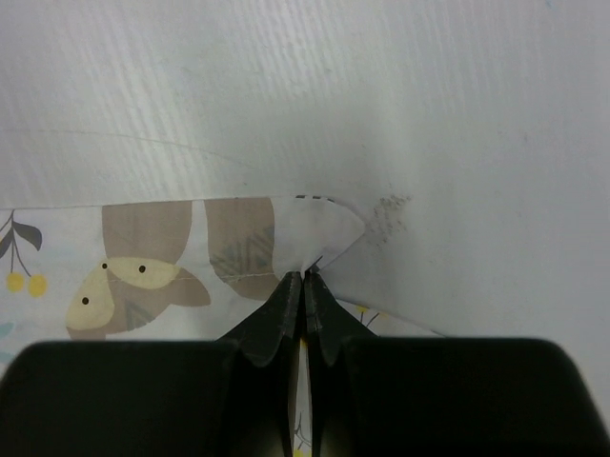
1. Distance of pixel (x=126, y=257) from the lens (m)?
0.142
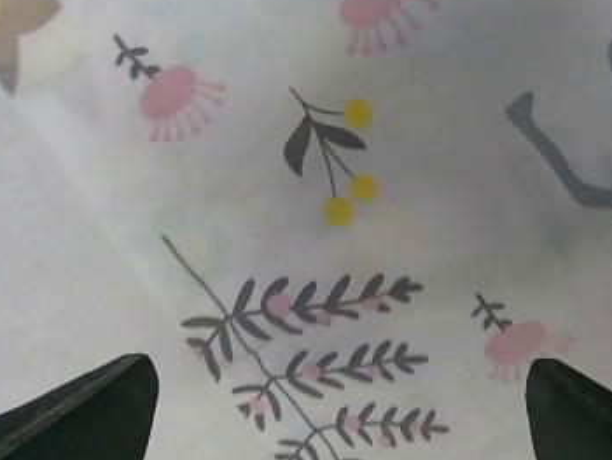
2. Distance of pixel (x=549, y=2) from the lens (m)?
0.150
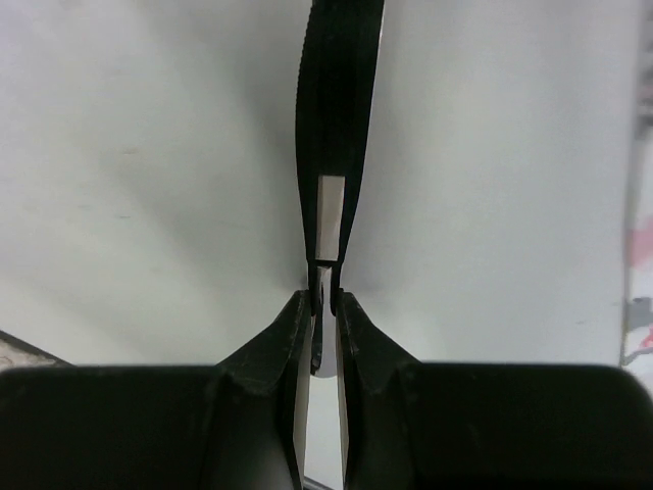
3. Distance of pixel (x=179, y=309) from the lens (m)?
0.161
